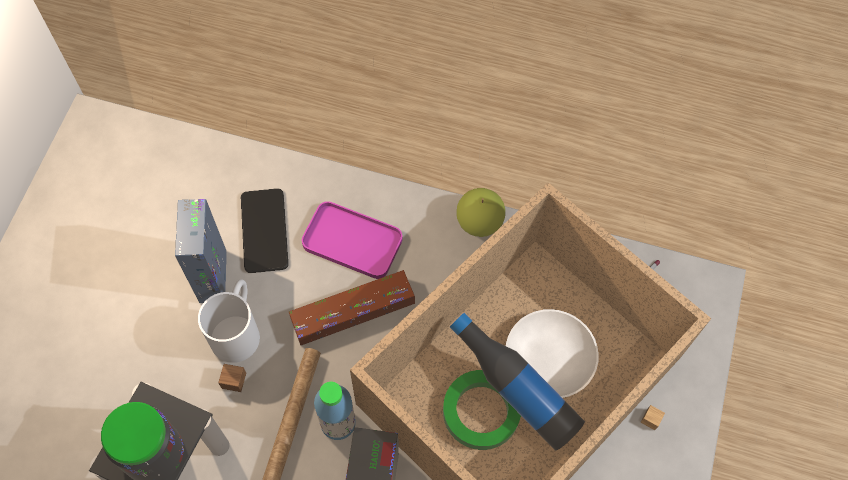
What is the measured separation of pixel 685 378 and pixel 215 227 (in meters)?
0.74

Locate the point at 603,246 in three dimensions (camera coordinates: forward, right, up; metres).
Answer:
(1.446, 0.258, -0.009)

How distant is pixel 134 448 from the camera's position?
1.20 meters

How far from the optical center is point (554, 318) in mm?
1536

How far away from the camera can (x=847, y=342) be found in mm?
2323

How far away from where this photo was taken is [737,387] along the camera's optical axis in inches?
89.52

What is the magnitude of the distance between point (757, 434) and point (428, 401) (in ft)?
3.45

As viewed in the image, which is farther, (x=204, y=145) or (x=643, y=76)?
(x=643, y=76)

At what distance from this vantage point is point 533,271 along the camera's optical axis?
158.9 cm

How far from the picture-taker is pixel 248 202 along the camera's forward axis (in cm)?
162.7

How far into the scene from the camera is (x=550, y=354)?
1528 millimetres

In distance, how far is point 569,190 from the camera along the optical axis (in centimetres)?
247.9

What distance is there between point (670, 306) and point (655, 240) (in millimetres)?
1033

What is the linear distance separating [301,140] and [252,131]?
0.417 feet

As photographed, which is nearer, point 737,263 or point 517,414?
point 517,414

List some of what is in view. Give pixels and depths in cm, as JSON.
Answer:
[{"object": "bowl", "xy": [556, 349], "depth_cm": 153.1}, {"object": "box", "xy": [352, 307], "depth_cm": 152.6}]

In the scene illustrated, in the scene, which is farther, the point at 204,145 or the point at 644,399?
the point at 204,145

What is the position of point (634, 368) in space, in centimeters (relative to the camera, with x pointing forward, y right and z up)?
(152.4, 31.9, -19.5)
